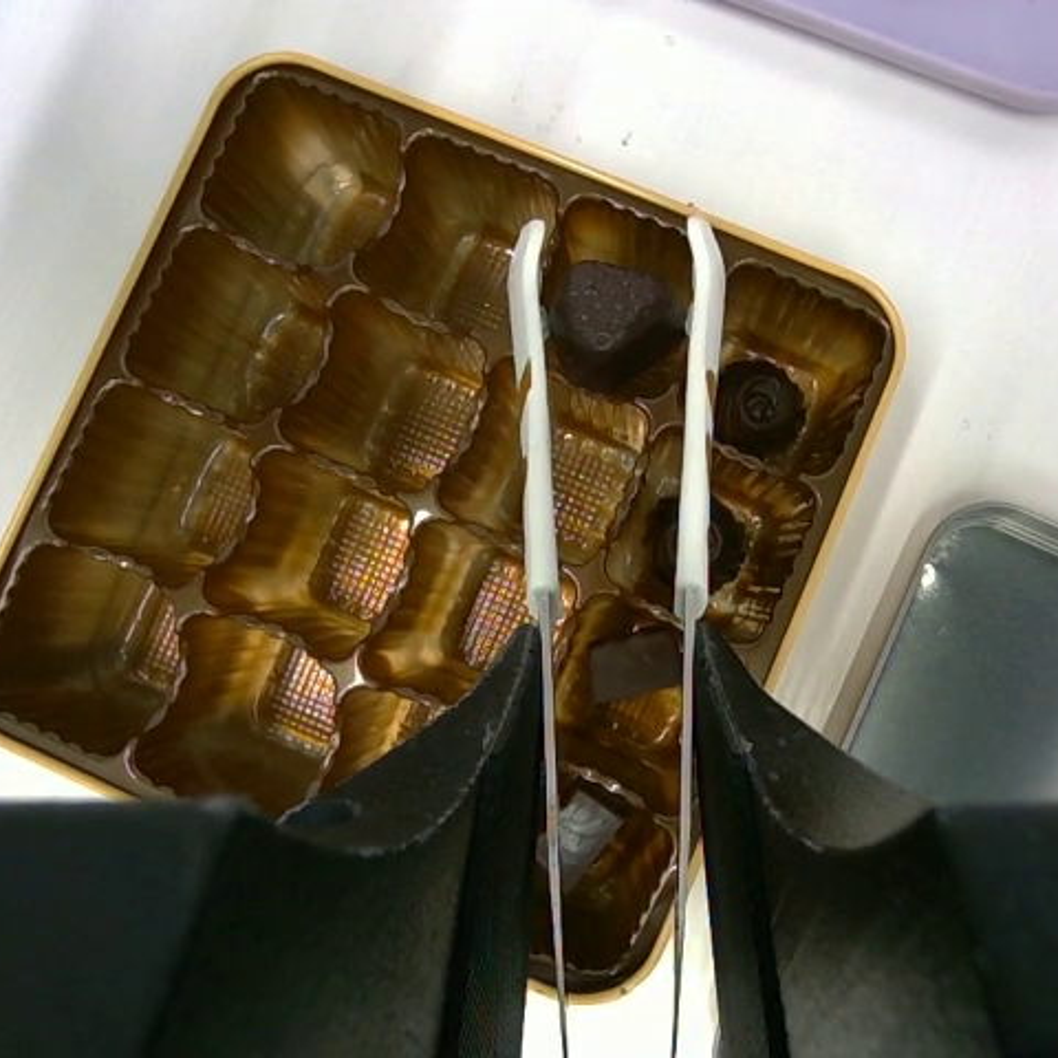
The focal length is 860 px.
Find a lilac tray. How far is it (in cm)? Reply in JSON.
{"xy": [1023, 54], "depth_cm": 26.3}
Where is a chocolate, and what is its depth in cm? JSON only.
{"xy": [618, 320], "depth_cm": 20.1}
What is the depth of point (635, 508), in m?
0.221
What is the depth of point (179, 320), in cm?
22.0
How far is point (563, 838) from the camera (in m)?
0.210
